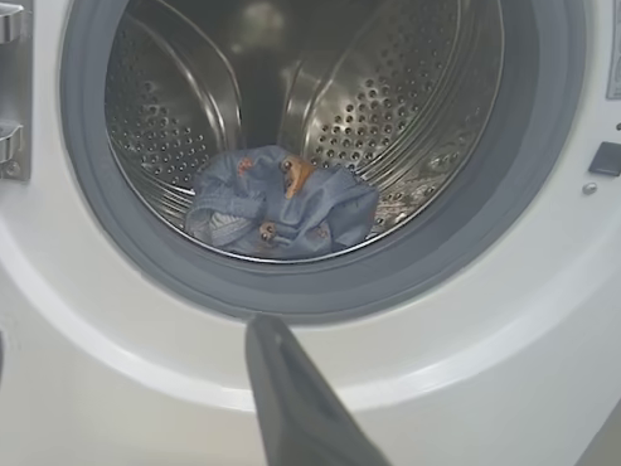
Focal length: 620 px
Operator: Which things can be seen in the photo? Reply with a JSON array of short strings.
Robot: ["white front-loading washing machine", "perforated metal drum", "grey rubber door seal", "blue cloth item with orange-brown patches", "grey gripper finger", "metal hinge"]
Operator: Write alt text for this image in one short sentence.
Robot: A grey gripper points toward a crumpled blue cloth item inside an open front-loading washing machine.
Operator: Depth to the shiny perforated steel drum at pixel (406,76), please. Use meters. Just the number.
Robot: 0.740
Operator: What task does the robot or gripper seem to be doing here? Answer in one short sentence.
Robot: It seems to be loading or unloading laundry at a washing machine.
